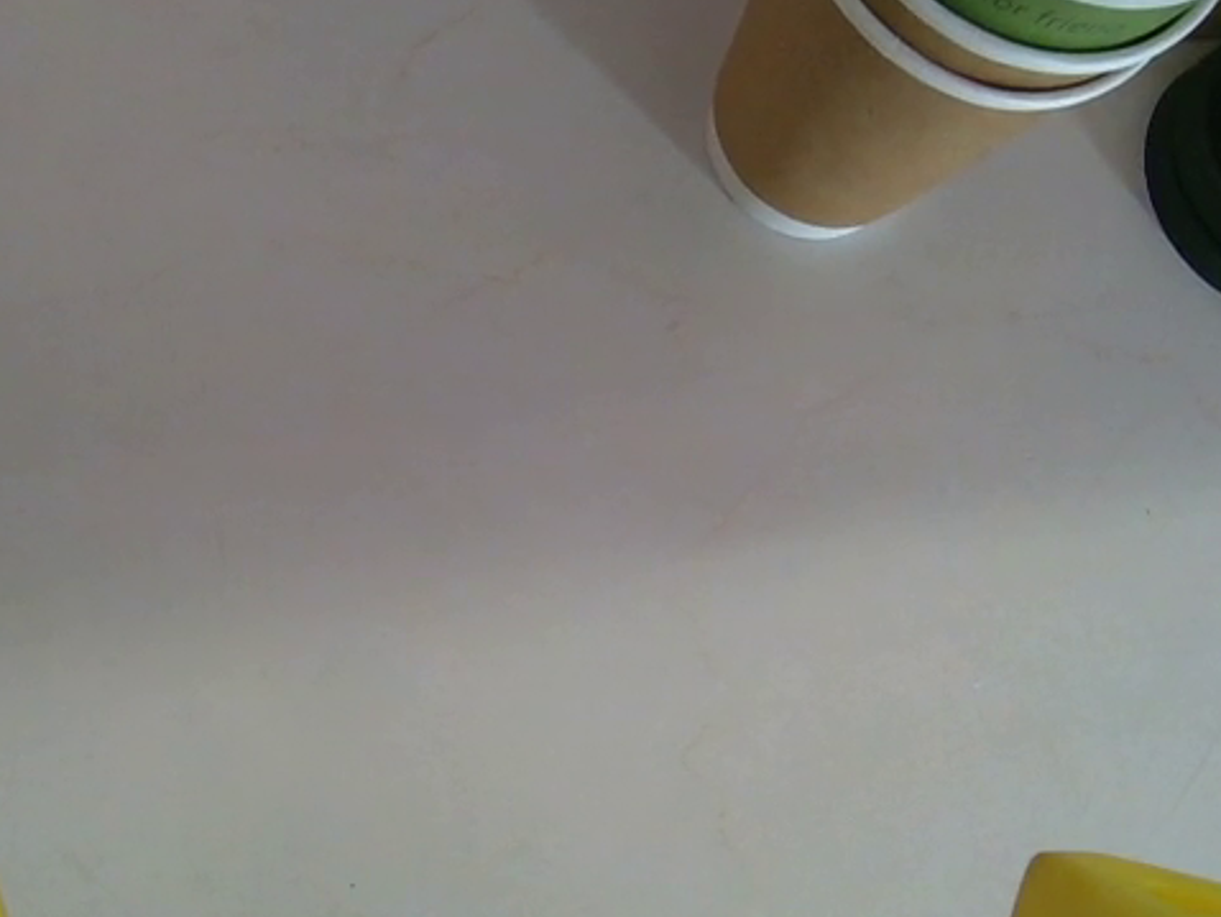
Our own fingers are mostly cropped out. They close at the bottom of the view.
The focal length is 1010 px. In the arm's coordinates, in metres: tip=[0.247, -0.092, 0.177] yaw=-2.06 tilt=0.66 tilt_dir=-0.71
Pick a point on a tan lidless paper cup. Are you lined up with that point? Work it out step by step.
Tan lidless paper cup: pixel (836, 126)
Going straight down, the gripper lands at: (396, 798)
Error right in the picture ≈ 0.097 m
Error up in the picture ≈ 0.152 m
Picture right, in the arm's axes = (cos(yaw), sin(yaw)) = (cos(-2.06), sin(-2.06)) = (-0.470, -0.883)
Picture up, in the arm's axes = (-sin(yaw), cos(yaw)) = (0.883, -0.470)
Move = error right · picture right + error up · picture up = 0.097 · (-0.470, -0.883) + 0.152 · (0.883, -0.470) = (0.089, -0.157) m
New position = tip + move = (0.247, -0.092) + (0.089, -0.157) = (0.336, -0.249) m
Distance to move = √(0.089² + (-0.157)²) = 0.180 m
Lined up (within 0.02 m)? 0.180 ≥ 0.02, so no
